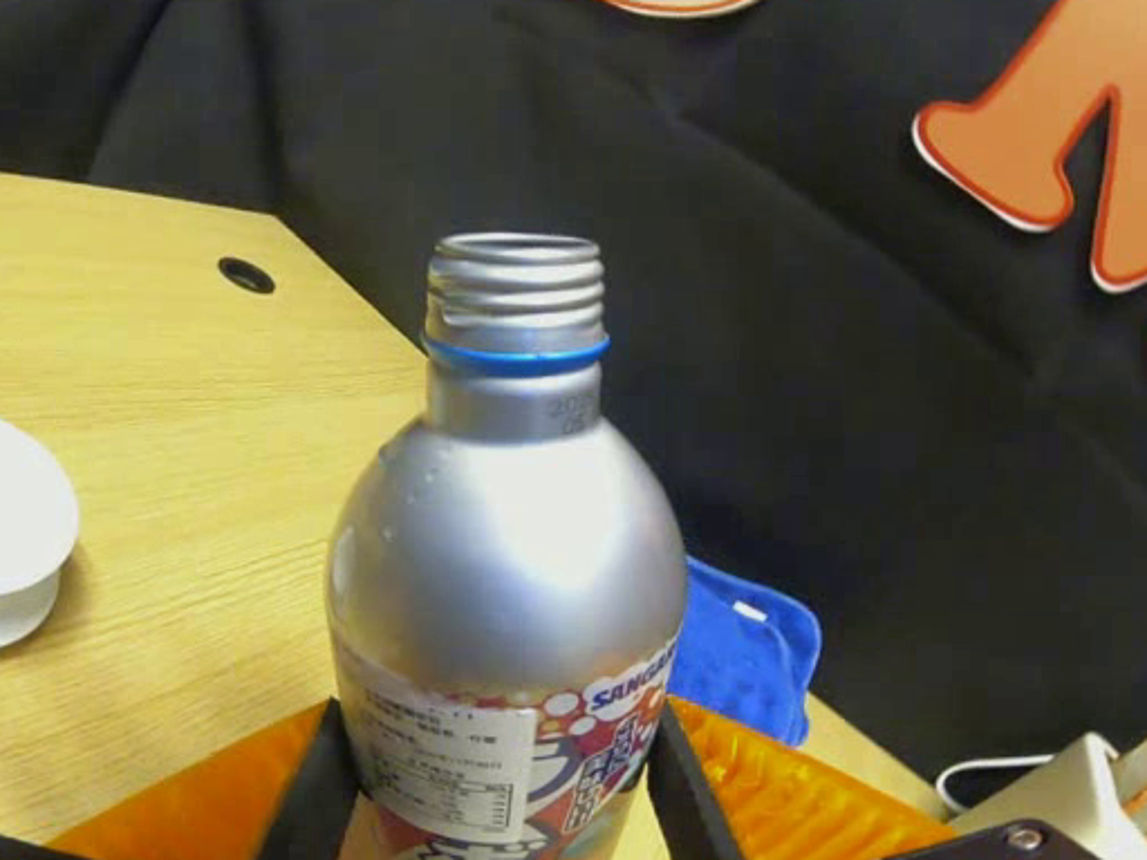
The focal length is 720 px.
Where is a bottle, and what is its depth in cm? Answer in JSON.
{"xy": [511, 549], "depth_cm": 8.9}
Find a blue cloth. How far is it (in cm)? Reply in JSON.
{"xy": [740, 655], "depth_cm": 42.8}
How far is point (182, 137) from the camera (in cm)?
66.3
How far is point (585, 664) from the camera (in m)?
0.089
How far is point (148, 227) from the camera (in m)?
0.551
